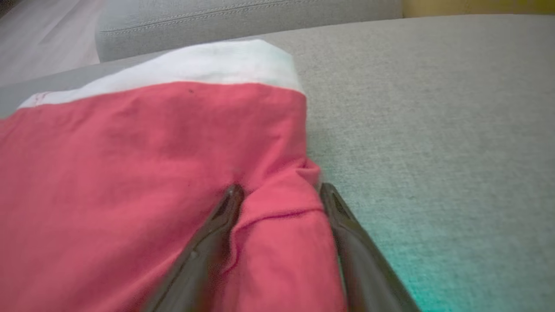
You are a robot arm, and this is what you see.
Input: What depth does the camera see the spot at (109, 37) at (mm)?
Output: 352 mm
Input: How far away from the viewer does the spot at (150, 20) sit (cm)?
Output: 33.3 cm
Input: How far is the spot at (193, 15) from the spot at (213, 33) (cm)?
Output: 3.8 cm
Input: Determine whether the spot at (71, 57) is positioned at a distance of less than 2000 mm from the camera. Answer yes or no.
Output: yes
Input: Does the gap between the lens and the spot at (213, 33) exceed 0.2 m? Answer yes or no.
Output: yes
